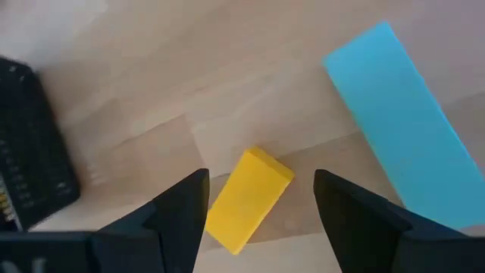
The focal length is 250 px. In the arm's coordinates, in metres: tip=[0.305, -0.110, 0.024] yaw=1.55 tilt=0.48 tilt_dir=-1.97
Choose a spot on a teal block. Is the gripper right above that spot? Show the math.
Teal block: pixel (396, 124)
Spot straight below the gripper: (288, 155)
Error right in the picture ≈ 0.051 m
Error up in the picture ≈ 0.023 m
Picture right, in the arm's axes = (cos(yaw), sin(yaw)) = (cos(1.55), sin(1.55)) = (0.021, 1.000)
Picture up, in the arm's axes = (-sin(yaw), cos(yaw)) = (-1.000, 0.021)
Move = error right × picture right + error up × picture up = 0.051 × (0.021, 1.000) + 0.023 × (-1.000, 0.021) = (-0.022, 0.051) m
Goal = tip + move = (0.305, -0.110) + (-0.022, 0.051) = (0.283, -0.059) m
Length of the move = √((-0.022)² + 0.051²) = 0.056 m
Lined up (within 0.02 m)? 0.056 ≥ 0.02, so no
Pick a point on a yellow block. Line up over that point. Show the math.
Yellow block: pixel (248, 199)
Spot straight below the gripper: (288, 155)
Error right in the picture ≈ -0.016 m
Error up in the picture ≈ -0.021 m
Picture right, in the arm's axes = (cos(yaw), sin(yaw)) = (cos(1.55), sin(1.55)) = (0.021, 1.000)
Picture up, in the arm's axes = (-sin(yaw), cos(yaw)) = (-1.000, 0.021)
Move = error right × picture right + error up × picture up = -0.016 × (0.021, 1.000) + (-0.021) × (-1.000, 0.021) = (0.021, -0.016) m
Goal = tip + move = (0.305, -0.110) + (0.021, -0.016) = (0.326, -0.126) m
Length of the move = √(0.021² + (-0.016)²) = 0.026 m
Lined up to begin with (within 0.02 m)? 0.026 ≥ 0.02, so no
